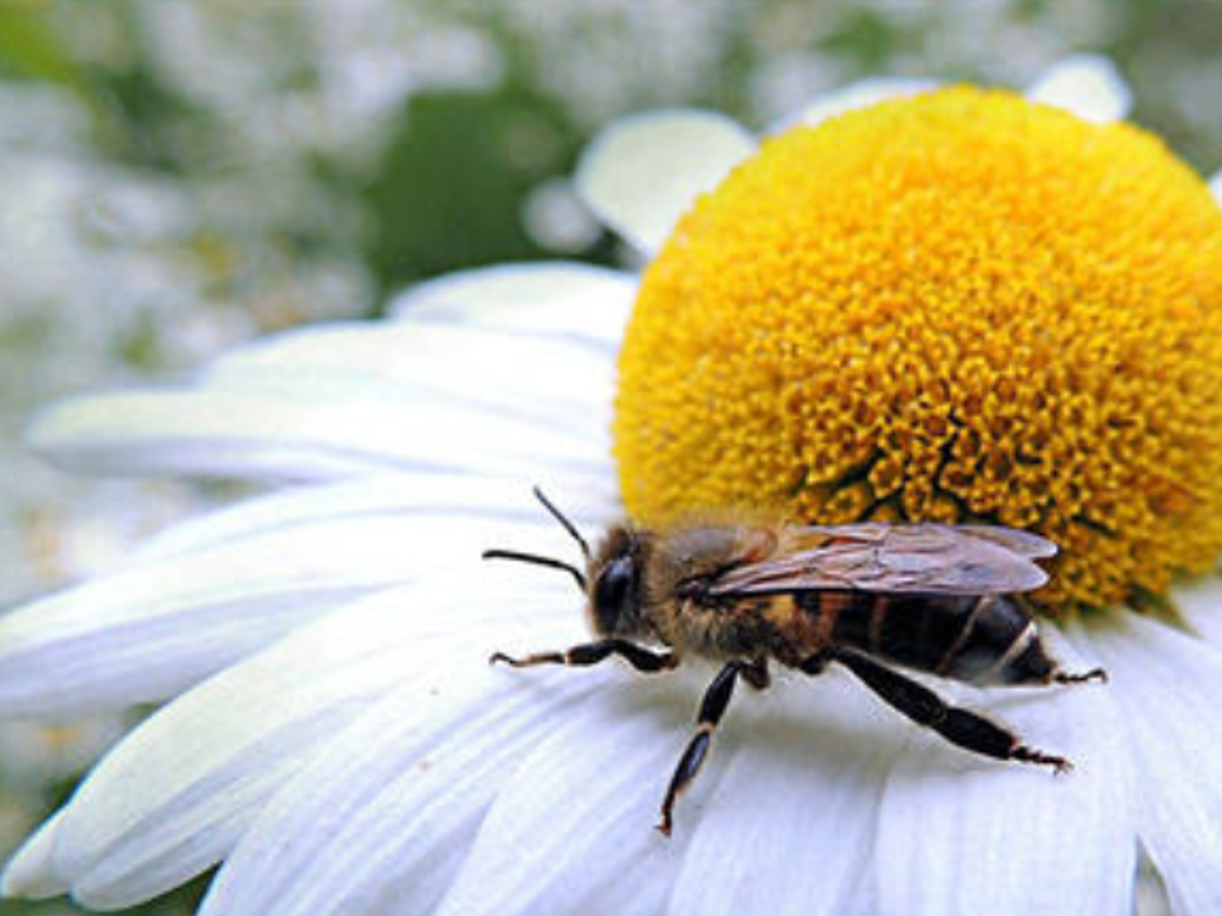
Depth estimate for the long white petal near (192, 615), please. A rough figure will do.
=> 7 cm
